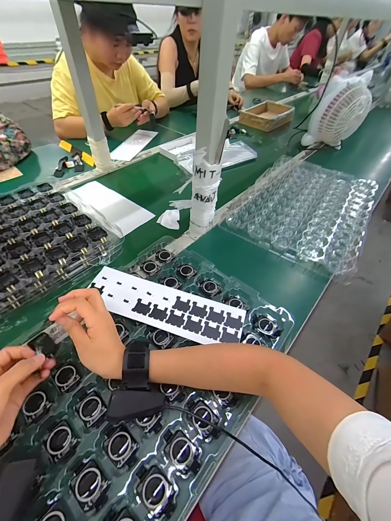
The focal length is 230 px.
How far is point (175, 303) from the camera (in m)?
0.422
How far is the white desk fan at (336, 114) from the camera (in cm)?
89.5
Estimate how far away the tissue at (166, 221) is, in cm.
63.3
